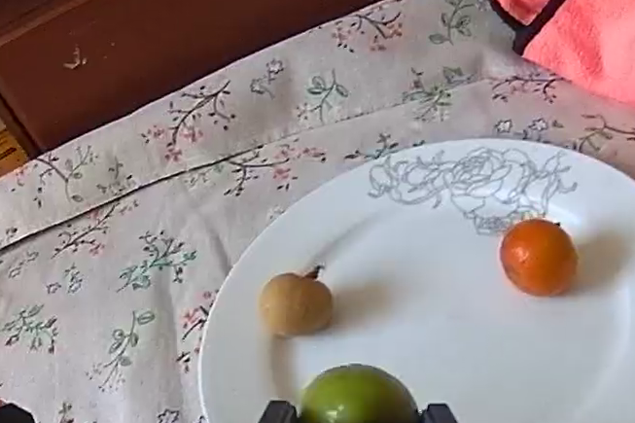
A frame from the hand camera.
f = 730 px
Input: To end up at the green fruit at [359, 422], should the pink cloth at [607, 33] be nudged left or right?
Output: Left
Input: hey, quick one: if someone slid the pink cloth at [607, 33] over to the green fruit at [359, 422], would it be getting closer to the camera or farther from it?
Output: Closer
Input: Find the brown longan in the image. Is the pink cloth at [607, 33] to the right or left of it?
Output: Right
